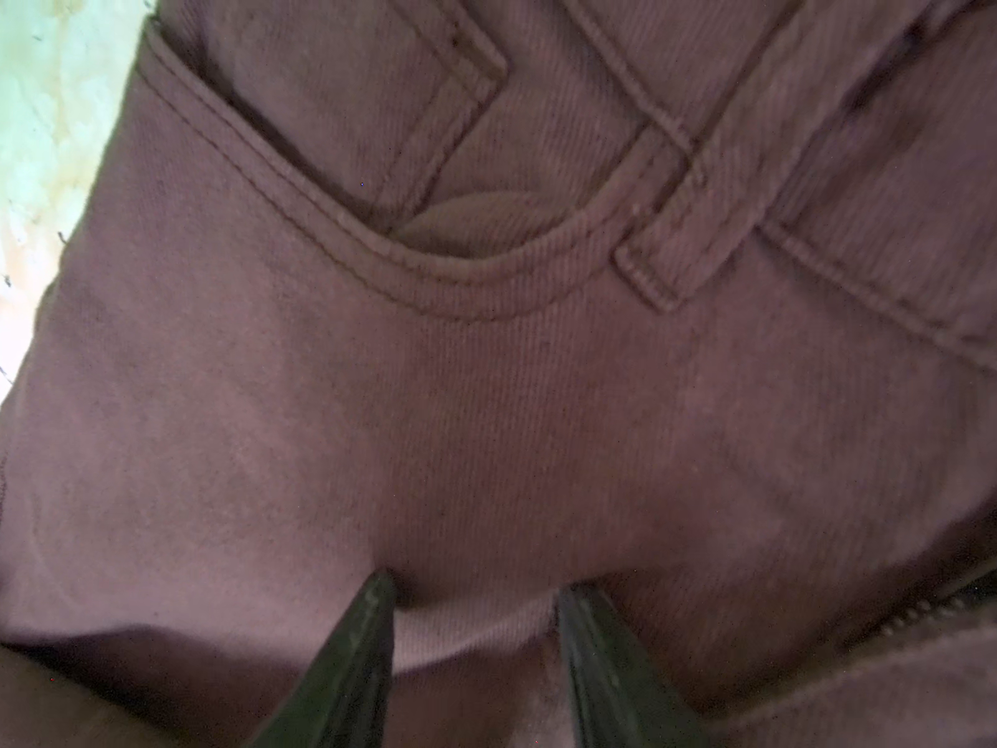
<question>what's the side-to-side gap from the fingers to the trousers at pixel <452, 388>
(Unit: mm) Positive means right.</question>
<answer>-5</answer>
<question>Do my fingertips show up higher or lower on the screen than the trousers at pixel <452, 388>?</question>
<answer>lower</answer>
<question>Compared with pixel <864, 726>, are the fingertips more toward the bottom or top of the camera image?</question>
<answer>top</answer>
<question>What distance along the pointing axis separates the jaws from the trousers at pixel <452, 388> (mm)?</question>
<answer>23</answer>
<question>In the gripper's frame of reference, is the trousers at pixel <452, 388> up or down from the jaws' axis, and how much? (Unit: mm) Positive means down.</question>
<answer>-41</answer>
